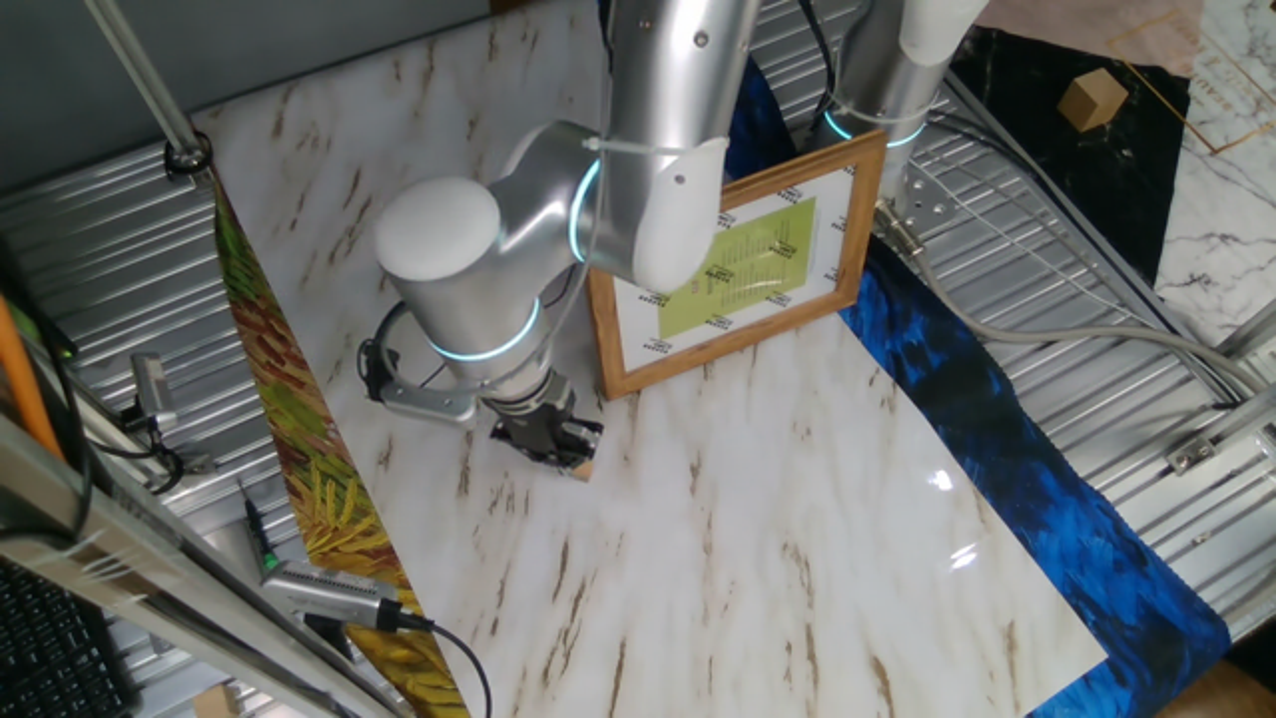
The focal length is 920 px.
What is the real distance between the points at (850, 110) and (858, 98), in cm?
2.3
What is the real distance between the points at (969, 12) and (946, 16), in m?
0.04
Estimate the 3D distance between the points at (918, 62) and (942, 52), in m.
0.03
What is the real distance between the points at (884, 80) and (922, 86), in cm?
4.5
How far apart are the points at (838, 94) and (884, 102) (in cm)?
5.9
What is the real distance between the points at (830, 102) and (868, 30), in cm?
12.0
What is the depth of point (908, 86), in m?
0.99
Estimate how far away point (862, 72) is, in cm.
100.0
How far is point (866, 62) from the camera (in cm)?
98.9
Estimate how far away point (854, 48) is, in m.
1.00
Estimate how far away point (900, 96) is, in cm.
100.6
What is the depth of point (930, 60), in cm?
96.5
